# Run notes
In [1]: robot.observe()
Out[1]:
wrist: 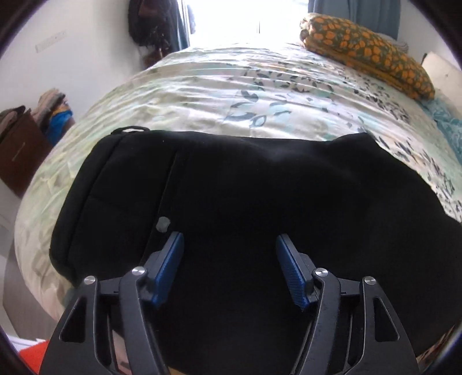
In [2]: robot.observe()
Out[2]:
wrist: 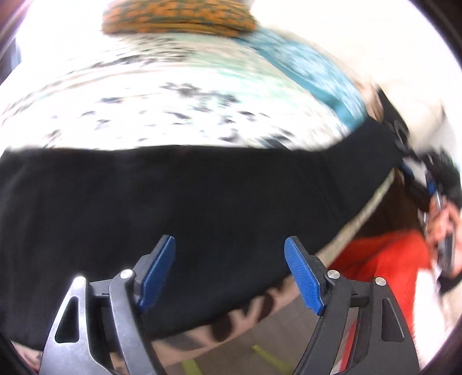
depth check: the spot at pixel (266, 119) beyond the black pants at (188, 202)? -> Yes.
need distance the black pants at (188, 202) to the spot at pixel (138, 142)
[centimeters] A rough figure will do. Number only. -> 11
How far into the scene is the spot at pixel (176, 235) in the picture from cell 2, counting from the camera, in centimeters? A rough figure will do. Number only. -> 15
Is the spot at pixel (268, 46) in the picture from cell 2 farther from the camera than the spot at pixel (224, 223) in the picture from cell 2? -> Yes.
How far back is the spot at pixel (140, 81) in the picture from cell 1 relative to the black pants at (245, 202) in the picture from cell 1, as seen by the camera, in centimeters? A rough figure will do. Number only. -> 25
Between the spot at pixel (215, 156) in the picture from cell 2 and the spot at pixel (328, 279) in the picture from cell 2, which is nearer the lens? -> spot at pixel (328, 279) in the picture from cell 2
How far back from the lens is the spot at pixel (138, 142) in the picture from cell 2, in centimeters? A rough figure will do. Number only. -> 20
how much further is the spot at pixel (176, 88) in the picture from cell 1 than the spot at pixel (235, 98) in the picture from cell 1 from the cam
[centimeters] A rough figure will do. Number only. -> 5
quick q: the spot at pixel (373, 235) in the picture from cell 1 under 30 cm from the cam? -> Yes.
